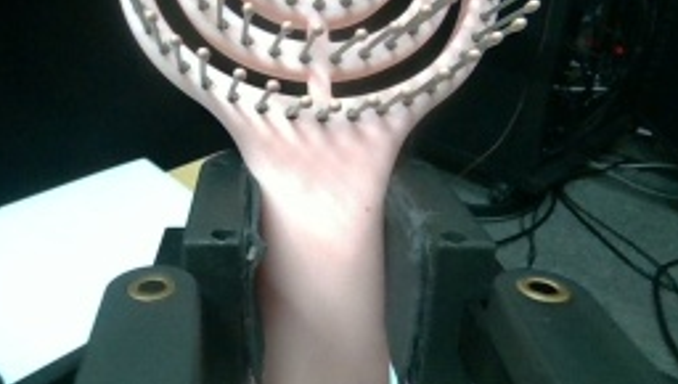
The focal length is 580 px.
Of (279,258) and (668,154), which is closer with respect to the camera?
(279,258)

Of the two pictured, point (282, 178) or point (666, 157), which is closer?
point (282, 178)

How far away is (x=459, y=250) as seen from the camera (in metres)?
0.08

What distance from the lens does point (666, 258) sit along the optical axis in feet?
4.90

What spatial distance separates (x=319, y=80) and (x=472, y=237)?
32mm

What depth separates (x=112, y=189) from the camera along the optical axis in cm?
43.0

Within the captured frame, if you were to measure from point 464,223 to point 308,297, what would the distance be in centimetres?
2.6

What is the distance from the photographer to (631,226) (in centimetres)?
160.5

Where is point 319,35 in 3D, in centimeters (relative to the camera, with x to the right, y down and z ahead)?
(-0.3, -2.4, 8.7)

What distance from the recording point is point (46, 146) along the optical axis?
1.880ft

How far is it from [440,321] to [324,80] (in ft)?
0.13

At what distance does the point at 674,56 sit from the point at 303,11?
1.85 meters

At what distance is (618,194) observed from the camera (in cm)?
173.9

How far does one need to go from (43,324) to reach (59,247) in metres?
0.07

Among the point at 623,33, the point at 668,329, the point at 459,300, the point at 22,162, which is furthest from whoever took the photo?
the point at 623,33

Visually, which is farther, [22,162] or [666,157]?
[666,157]

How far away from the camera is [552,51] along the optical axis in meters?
1.42

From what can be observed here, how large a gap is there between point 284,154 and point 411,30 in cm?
2.7

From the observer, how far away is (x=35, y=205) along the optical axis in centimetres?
40.6

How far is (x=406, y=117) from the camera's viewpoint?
0.09 meters

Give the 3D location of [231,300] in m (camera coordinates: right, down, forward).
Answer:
(-0.014, 0.014, 0.075)

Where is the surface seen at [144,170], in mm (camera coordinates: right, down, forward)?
(-159, -17, 454)

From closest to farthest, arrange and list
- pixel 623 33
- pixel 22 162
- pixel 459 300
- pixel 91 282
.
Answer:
pixel 459 300 → pixel 91 282 → pixel 22 162 → pixel 623 33
